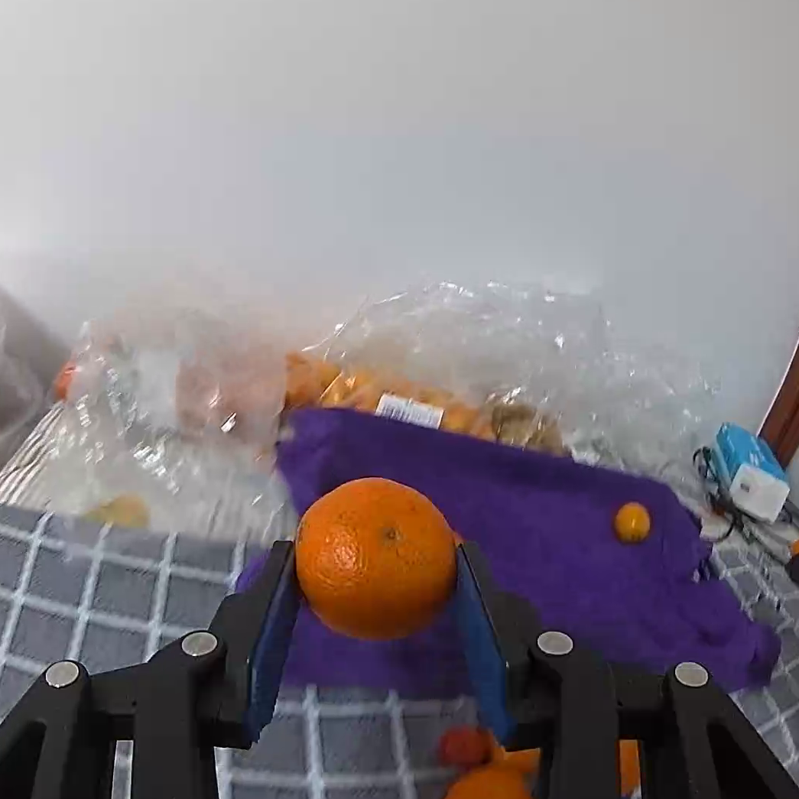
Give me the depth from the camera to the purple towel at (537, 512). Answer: 36.8 cm
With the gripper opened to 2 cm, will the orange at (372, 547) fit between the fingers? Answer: no
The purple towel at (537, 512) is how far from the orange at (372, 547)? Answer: 30.1 cm
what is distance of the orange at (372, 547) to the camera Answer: 10.1 cm
